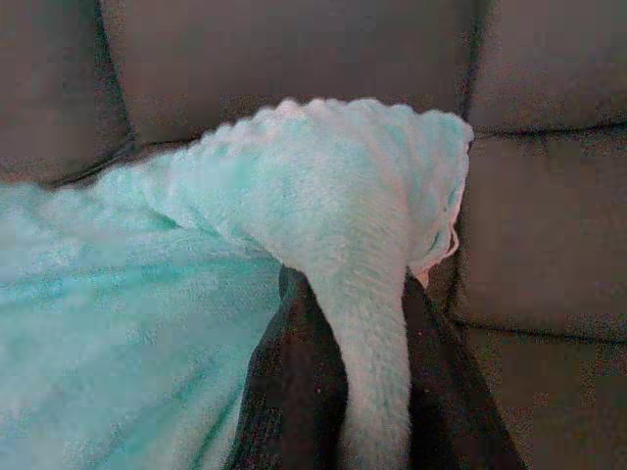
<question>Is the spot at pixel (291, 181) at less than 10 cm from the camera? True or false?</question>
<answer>True.</answer>
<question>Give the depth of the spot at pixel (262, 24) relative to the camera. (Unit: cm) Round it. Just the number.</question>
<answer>45</answer>
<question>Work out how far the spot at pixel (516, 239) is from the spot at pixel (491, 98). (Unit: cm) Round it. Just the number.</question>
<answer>17</answer>
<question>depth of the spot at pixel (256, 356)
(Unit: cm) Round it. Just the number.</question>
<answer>6</answer>
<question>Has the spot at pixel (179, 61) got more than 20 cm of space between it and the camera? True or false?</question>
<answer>True.</answer>
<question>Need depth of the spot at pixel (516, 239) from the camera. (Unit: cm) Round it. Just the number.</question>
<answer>49</answer>
